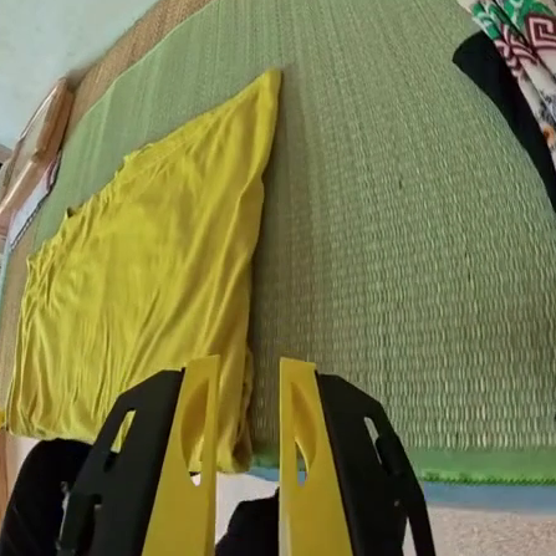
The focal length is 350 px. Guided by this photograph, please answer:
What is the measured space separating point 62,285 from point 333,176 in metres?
0.510

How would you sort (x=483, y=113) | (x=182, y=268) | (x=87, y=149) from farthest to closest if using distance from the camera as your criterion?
(x=87, y=149)
(x=182, y=268)
(x=483, y=113)

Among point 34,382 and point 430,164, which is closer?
point 430,164

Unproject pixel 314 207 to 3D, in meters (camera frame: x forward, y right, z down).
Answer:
(0.292, 0.030, -0.059)

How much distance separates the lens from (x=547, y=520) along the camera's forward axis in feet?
1.390

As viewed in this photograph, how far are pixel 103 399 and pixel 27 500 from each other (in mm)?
304

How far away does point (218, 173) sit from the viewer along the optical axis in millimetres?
362

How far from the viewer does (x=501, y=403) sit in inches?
6.42

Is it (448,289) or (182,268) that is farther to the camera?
(182,268)

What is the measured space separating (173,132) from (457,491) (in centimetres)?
50.7

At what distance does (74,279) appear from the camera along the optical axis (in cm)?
53.0

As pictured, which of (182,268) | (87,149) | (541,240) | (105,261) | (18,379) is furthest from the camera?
(87,149)

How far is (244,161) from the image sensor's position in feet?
1.129

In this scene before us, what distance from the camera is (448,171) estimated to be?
23.3cm

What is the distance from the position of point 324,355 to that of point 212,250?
0.149 metres

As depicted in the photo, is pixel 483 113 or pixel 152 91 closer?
pixel 483 113

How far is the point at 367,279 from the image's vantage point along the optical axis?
24.2 centimetres

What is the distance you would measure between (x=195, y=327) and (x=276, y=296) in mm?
77

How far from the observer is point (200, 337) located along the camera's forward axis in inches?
11.21

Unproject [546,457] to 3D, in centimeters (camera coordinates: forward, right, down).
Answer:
(13.8, 14.7, 8.3)

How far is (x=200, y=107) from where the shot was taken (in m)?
0.455

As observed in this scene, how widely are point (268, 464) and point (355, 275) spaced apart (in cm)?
15.2

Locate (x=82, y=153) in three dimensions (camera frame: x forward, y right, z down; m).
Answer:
(0.705, -0.425, -0.303)
